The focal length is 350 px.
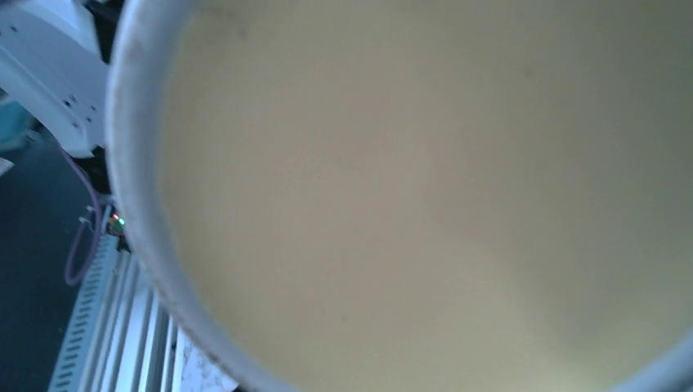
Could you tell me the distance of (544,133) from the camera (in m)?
0.10

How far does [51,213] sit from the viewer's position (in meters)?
0.63

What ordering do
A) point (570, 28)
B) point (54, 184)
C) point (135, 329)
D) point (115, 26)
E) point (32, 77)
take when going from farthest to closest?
point (54, 184)
point (135, 329)
point (32, 77)
point (115, 26)
point (570, 28)

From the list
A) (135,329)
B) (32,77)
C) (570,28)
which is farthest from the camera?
(135,329)

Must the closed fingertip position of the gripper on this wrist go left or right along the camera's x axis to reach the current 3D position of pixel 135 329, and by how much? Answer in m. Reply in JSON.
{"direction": "left", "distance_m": 0.290}

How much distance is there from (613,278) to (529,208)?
0.03 meters

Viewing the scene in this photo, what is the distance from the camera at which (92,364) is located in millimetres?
447

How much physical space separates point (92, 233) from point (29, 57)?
0.973 ft

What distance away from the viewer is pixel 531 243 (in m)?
0.10

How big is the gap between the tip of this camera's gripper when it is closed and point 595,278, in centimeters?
7.0

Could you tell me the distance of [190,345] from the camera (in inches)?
17.63

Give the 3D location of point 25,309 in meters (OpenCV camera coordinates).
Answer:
(-0.477, 0.164, 0.514)

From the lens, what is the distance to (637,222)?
9.7 centimetres

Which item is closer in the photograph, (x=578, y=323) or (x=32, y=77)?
(x=578, y=323)

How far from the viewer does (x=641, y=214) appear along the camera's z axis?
0.317 ft

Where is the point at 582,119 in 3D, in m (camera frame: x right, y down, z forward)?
(0.064, -0.022, 0.095)

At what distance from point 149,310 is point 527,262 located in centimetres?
52.4

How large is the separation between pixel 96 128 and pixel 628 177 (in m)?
0.56

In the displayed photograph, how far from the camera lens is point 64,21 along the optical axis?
303 millimetres

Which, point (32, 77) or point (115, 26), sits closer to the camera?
point (115, 26)

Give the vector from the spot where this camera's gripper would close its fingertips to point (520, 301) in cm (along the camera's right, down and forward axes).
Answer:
(4.8, -0.4, 0.5)

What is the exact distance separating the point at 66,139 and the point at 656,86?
590mm

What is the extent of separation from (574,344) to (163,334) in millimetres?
495

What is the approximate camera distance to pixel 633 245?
0.10 m

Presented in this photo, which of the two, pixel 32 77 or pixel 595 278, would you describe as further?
pixel 32 77

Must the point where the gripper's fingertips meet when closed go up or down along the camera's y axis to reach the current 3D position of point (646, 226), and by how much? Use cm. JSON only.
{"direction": "up", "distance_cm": 2.6}

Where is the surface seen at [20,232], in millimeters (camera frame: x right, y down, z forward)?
(-577, 59, 613)
